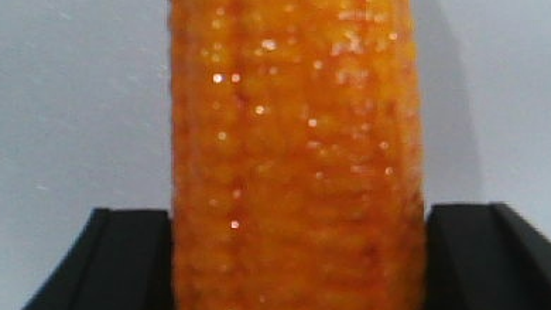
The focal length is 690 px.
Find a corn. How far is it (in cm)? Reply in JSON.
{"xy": [301, 251], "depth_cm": 8.9}
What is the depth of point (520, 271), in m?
0.093
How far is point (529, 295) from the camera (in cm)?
8.9
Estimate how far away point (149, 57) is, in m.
0.158
